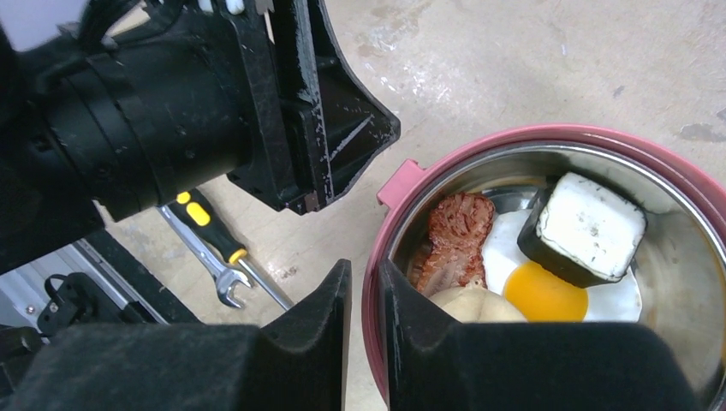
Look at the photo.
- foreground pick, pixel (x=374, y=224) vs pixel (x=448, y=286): pixel (x=448, y=286)
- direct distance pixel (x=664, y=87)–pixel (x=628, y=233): 7.6 in
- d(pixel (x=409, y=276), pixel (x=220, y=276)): 8.5 in
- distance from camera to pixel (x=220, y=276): 13.4 in
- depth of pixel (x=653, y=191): 5.8 in
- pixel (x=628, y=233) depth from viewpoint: 6.3 in
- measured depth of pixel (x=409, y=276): 7.7 in
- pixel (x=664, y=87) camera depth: 11.0 in
